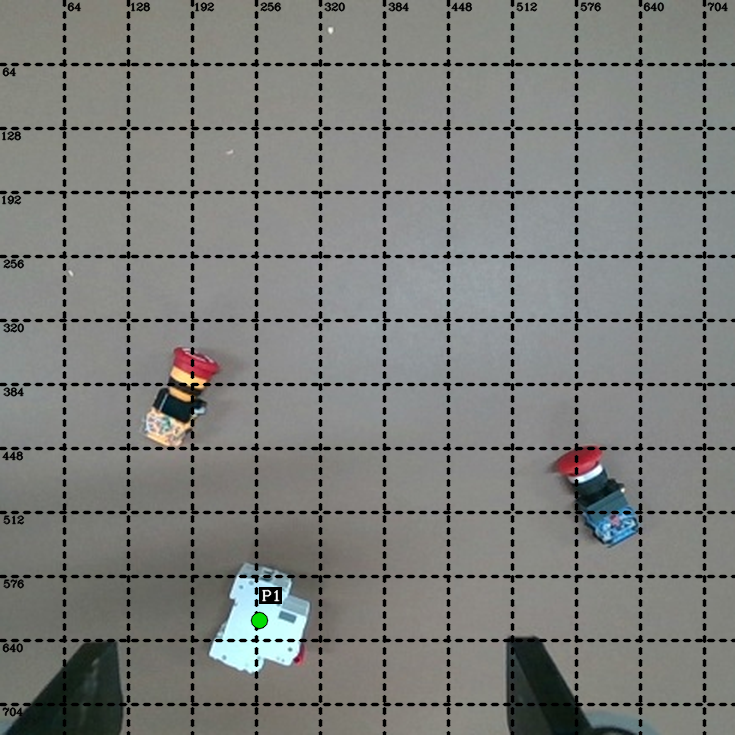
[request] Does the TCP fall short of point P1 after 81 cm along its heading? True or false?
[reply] false
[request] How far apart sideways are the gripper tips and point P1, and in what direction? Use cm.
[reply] 6.4 cm to the left
